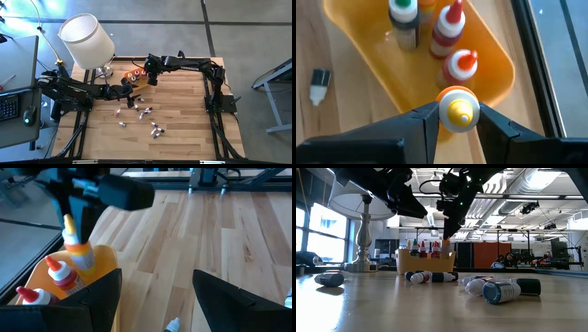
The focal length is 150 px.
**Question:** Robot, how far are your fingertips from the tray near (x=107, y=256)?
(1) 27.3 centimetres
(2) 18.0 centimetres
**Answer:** 2

